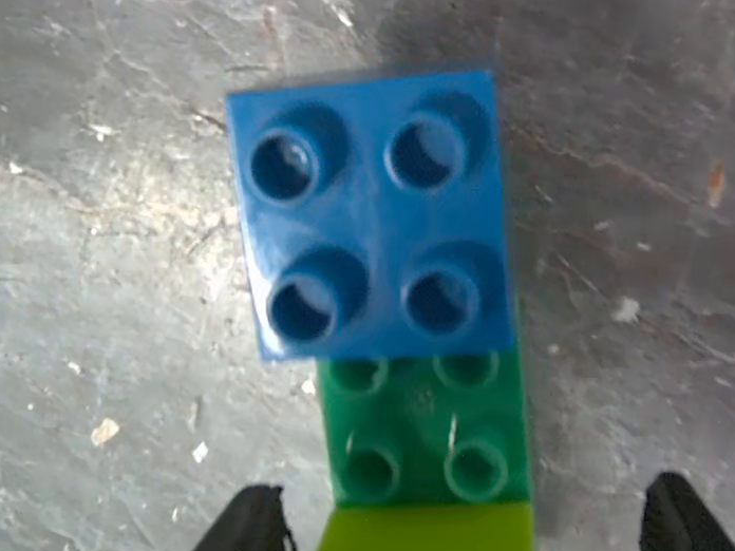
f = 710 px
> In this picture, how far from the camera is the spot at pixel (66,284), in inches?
6 in.
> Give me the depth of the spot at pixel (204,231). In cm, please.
13 cm.
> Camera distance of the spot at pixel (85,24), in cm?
13 cm.
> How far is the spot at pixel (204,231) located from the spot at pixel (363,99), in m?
0.06 m.
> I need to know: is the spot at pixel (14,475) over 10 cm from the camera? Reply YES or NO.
YES.
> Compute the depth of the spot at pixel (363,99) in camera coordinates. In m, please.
0.08 m.
